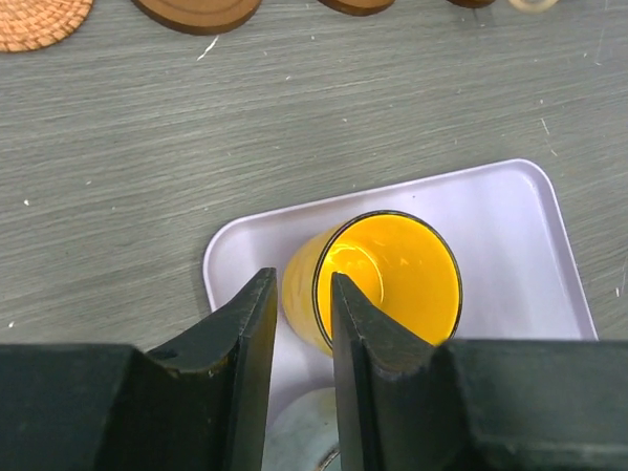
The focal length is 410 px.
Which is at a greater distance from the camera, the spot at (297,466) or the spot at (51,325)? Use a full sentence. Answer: Comparing the spot at (51,325) and the spot at (297,466), the more distant object is the spot at (51,325).
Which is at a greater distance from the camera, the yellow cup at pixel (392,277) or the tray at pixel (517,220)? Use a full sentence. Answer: Comparing the tray at pixel (517,220) and the yellow cup at pixel (392,277), the more distant object is the tray.
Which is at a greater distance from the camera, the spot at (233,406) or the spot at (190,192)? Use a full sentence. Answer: Comparing the spot at (190,192) and the spot at (233,406), the more distant object is the spot at (190,192).
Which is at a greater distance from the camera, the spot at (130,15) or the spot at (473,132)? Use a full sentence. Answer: Comparing the spot at (473,132) and the spot at (130,15), the more distant object is the spot at (473,132).
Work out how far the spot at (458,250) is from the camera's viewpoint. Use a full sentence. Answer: The range from the camera to the spot at (458,250) is 33.6 cm.
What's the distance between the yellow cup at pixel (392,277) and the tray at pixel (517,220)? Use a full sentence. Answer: The distance separating the yellow cup at pixel (392,277) and the tray at pixel (517,220) is roughly 15.0 cm.
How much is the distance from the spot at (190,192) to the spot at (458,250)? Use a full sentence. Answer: The spot at (190,192) and the spot at (458,250) are 21.4 cm apart.
